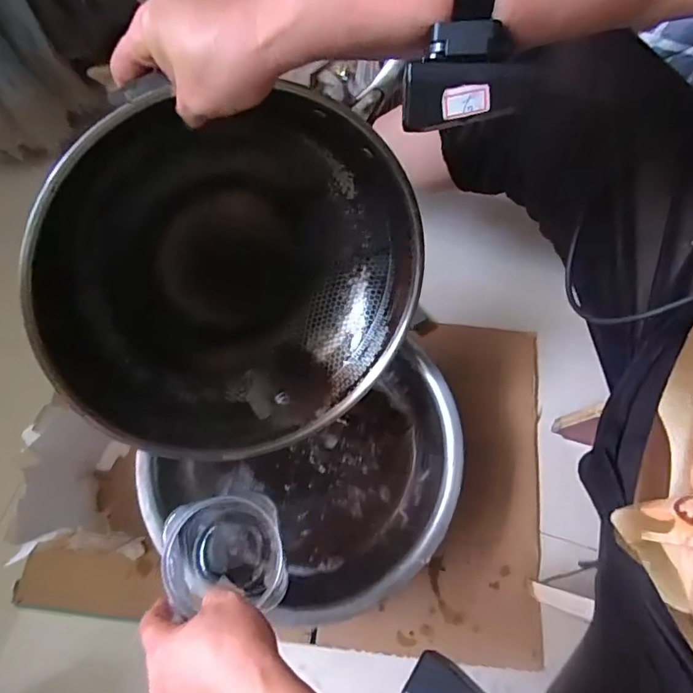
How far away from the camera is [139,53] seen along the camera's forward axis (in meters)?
0.287

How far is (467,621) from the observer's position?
23.40 inches

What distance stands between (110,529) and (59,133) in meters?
0.611

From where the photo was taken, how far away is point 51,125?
2.444 feet

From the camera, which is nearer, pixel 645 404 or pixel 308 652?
pixel 645 404

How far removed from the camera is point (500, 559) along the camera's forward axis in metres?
0.623

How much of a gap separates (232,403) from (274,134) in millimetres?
267

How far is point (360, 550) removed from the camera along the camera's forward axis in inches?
23.41

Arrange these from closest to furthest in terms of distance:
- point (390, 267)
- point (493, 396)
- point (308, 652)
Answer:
1. point (390, 267)
2. point (308, 652)
3. point (493, 396)

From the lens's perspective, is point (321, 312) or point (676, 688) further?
point (321, 312)

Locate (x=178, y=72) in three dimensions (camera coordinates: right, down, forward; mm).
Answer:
(-100, -164, 285)

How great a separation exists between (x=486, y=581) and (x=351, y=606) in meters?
0.201

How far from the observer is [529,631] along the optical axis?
601 mm

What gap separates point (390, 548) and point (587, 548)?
10.41 inches

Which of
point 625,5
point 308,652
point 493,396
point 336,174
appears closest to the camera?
point 625,5

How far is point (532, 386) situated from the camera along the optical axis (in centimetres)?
68.7

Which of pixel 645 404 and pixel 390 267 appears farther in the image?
pixel 390 267

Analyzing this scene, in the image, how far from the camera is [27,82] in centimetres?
69.3

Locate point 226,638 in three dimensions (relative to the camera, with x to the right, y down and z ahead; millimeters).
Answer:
(-76, 184, 302)

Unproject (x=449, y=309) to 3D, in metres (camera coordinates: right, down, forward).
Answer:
(0.154, -0.056, 0.713)

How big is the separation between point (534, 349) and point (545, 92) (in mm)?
411

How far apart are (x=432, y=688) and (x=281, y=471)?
1.334 feet

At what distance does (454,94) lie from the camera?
242 mm
